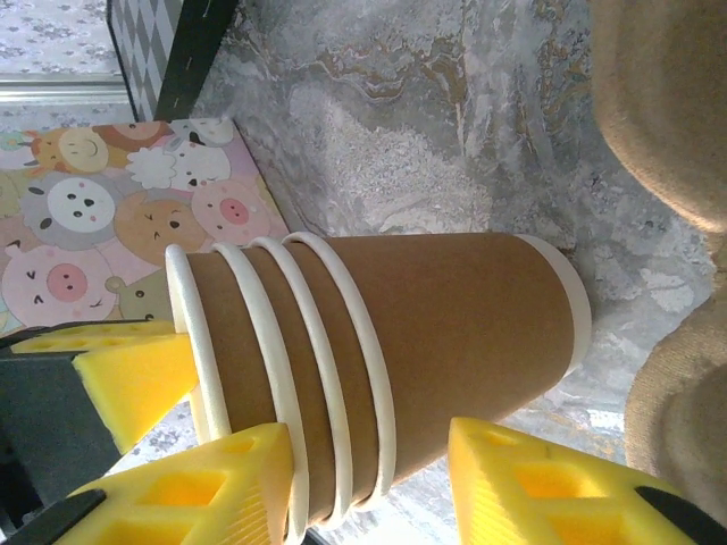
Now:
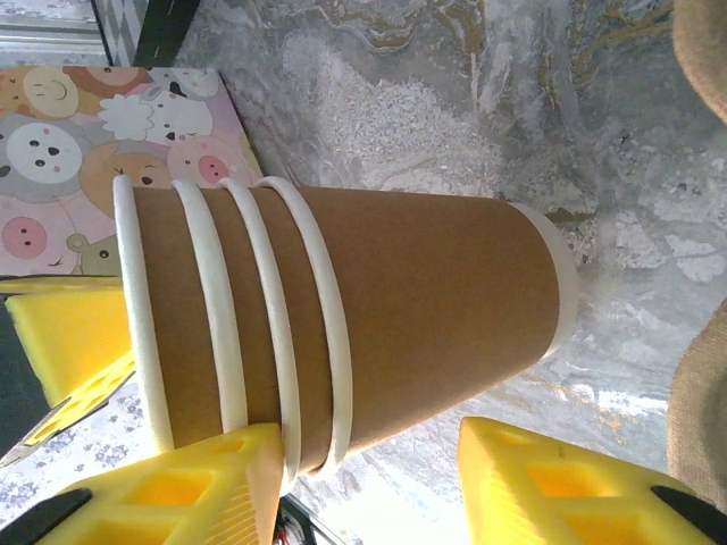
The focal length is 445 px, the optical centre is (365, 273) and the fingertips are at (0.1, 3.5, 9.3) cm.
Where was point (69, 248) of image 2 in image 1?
[108, 289]
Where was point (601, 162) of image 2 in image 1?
[576, 202]
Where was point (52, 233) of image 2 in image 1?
[92, 277]
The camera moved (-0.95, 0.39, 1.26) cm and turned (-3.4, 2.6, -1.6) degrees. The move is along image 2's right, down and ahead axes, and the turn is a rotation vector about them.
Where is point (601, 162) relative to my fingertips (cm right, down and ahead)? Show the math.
Same point in image 1: (576, 202)
Lens distortion: small
Without the rotation = (576, 202) rotated by (3.4, -2.6, 1.6) degrees = (556, 182)
Shift in x = 556 - 601 = -45 px
Pixels from centre = 556 - 365 = 191 px
Depth = (focal length * move right - pixels from centre * move ahead) / shift = (445 * (-0.95) - 191 * 1.26) / (-45) = (-422.75 - 240.66) / (-45) = -663.41 / (-45) = 14.7 cm
Right of the camera = (x - centre x) * depth / focal length = (601 - 365) * 14.7 / 445 = 7.8 cm
Down from the camera = (y - centre y) * depth / focal length = (162 - 273) * 14.7 / 445 = -3.7 cm
Offset = (right, down, depth) - fingertips = (7.8, -3.7, 14.7) - (0.1, 3.5, 9.3) = (7.7, -7.2, 5.4) cm
Between the fingers? no
